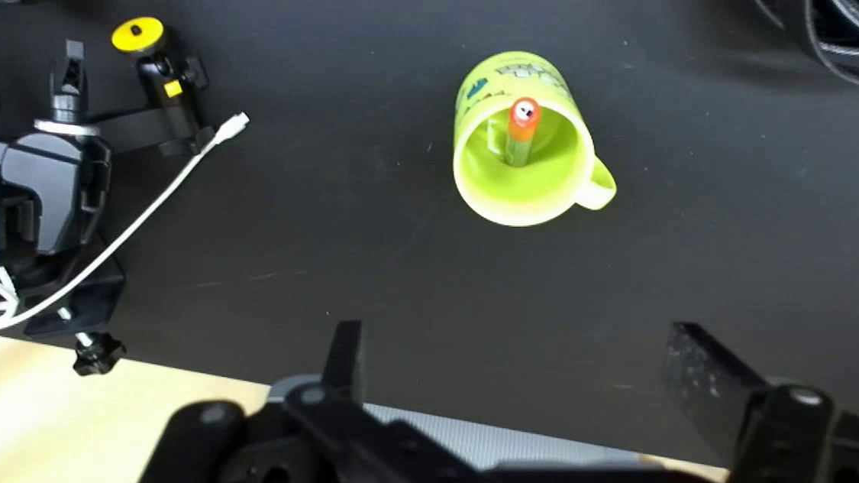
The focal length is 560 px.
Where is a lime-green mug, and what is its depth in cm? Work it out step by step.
Pixel: (524, 196)
Opposite edges: (477, 66), (552, 218)
Apparent size = √((552 − 477)² + (218 − 66)²) = 169 px
Physical size ≈ 12.0 cm
Distance = focal length × physical size / apparent size = 560 × 12.0 / 169 = 39.8 cm
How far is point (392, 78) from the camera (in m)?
0.416
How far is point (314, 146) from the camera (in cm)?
45.4
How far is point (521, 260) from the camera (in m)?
0.510
